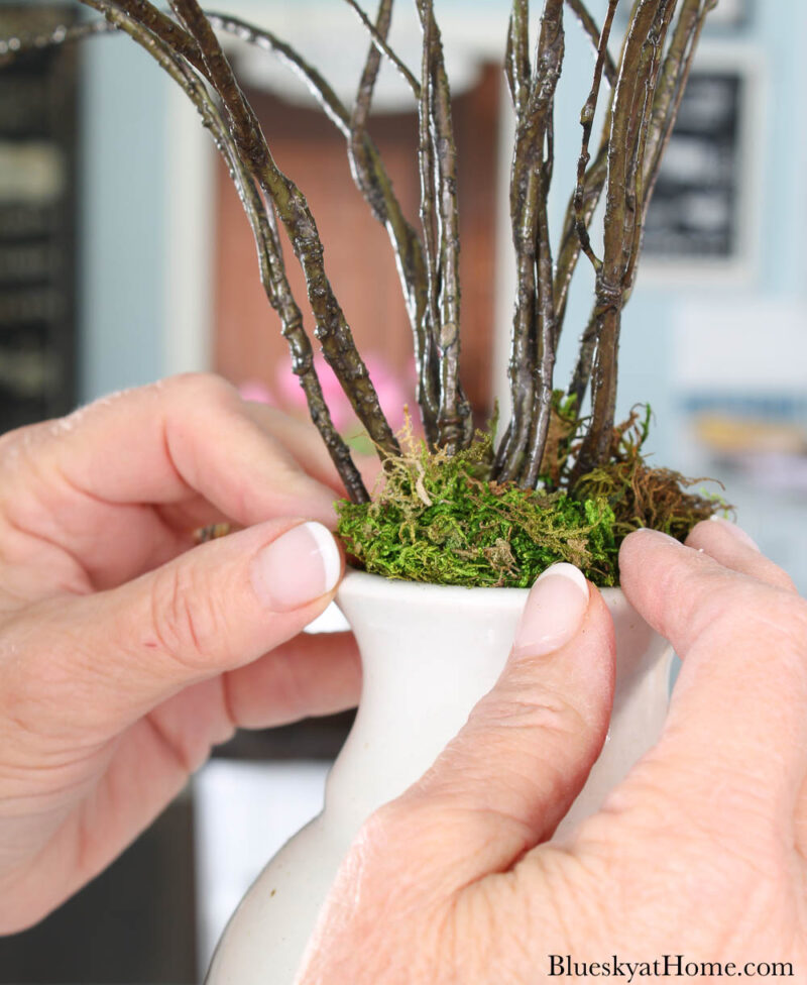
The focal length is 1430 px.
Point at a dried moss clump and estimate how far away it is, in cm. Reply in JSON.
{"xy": [512, 518], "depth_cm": 29.4}
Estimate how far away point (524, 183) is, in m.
0.298
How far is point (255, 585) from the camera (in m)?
0.319
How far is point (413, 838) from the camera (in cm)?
25.6
